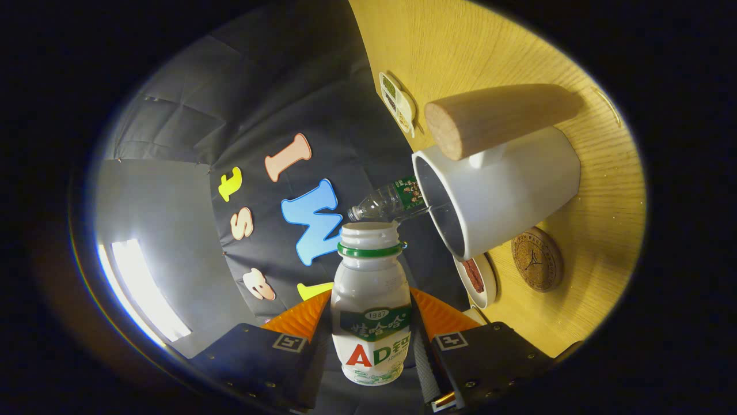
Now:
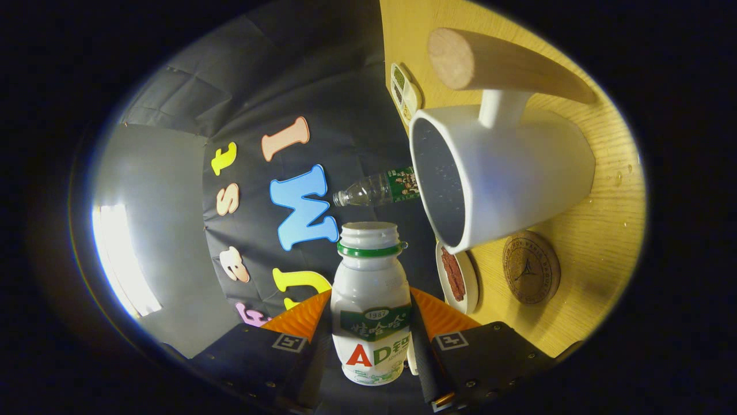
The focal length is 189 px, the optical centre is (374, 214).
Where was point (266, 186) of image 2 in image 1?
[277, 206]
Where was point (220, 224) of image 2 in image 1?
[238, 248]
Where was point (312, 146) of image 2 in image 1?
[316, 161]
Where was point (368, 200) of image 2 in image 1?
[381, 212]
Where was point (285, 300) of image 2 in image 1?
hidden
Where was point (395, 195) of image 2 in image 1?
[406, 203]
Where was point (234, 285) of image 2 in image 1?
[261, 303]
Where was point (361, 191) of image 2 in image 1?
[373, 204]
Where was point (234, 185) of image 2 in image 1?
[245, 209]
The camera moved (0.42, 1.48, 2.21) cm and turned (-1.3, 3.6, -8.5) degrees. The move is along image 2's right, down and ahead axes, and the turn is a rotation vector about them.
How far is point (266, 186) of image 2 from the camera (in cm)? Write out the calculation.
Match in image 1: (277, 206)
Lens distortion: too large to triangulate
Depth by eye ≈ 84.9 cm
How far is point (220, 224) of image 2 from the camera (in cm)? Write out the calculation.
Match in image 1: (238, 248)
Lens distortion: too large to triangulate
Depth by eye ≈ 91.1 cm
